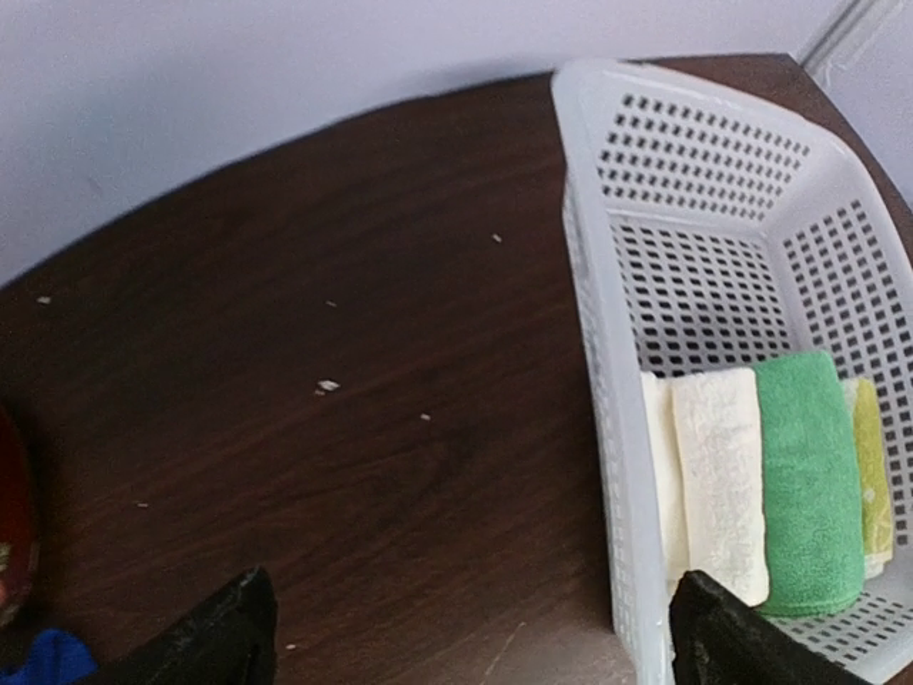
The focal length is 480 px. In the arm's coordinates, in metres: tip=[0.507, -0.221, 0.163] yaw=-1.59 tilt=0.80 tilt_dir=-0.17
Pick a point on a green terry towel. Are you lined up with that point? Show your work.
Green terry towel: at (813, 495)
Going straight down, the gripper lands at: (427, 563)
Error right in the image ≈ 0.202 m
Error up in the image ≈ 0.022 m
Image right, in the arm's axes = (cos(yaw), sin(yaw)) = (cos(-1.59), sin(-1.59)) = (-0.019, -1.000)
Image up, in the arm's axes = (-sin(yaw), cos(yaw)) = (1.000, -0.019)
Move = error right * image right + error up * image up = 0.202 * (-0.019, -1.000) + 0.022 * (1.000, -0.019) = (0.018, -0.202) m
New position = tip + move = (0.507, -0.221) + (0.018, -0.202) = (0.525, -0.423) m
Distance to move = sqrt(0.018^2 + (-0.202)^2) = 0.203 m
Lined up (within 0.02 m)? 0.203 >= 0.02, so no
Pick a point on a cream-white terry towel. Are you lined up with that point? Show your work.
Cream-white terry towel: at (658, 391)
Going straight down, the gripper lands at: (427, 563)
Error right in the image ≈ 0.119 m
Error up in the image ≈ 0.087 m
Image right, in the arm's axes = (cos(yaw), sin(yaw)) = (cos(-1.59), sin(-1.59)) = (-0.019, -1.000)
Image up, in the arm's axes = (-sin(yaw), cos(yaw)) = (1.000, -0.019)
Move = error right * image right + error up * image up = 0.119 * (-0.019, -1.000) + 0.087 * (1.000, -0.019) = (0.085, -0.121) m
New position = tip + move = (0.507, -0.221) + (0.085, -0.121) = (0.592, -0.342) m
Distance to move = sqrt(0.085^2 + (-0.121)^2) = 0.148 m
Lined up (within 0.02 m)? 0.148 >= 0.02, so no
